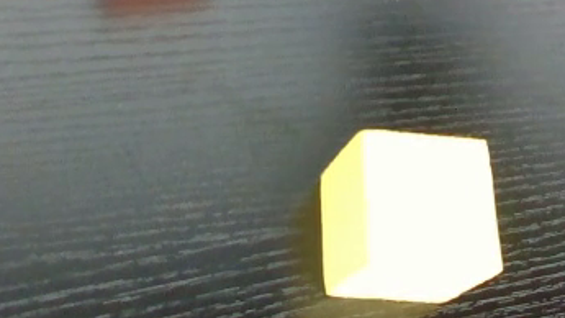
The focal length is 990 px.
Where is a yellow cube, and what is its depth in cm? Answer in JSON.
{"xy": [410, 231], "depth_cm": 25.3}
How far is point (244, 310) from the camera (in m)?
0.272
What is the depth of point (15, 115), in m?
0.280
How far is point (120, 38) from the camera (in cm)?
29.8
